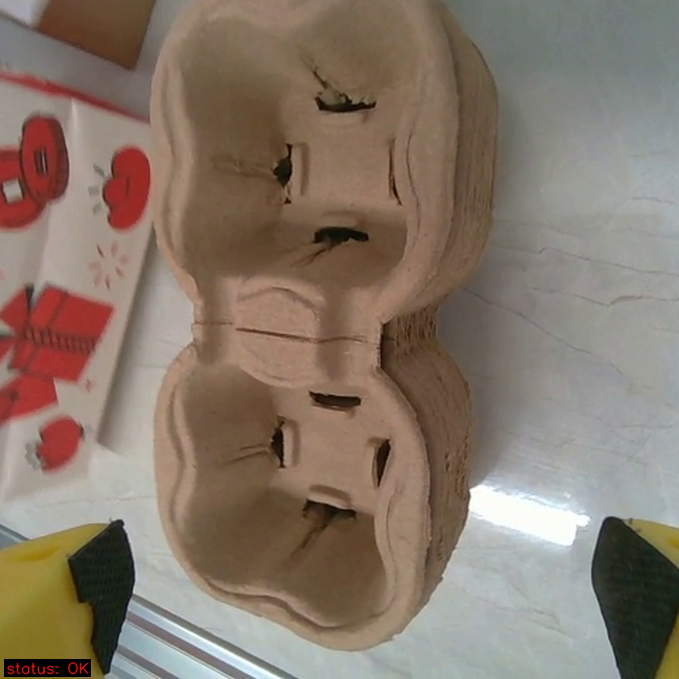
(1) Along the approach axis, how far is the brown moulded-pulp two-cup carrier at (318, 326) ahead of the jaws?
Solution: Around 3.3 inches to go.
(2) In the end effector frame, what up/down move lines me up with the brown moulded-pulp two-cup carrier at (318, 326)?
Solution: It's 0.1 inches up.
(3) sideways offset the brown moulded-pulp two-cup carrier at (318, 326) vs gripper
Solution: Should be 0.5 inches to the left.
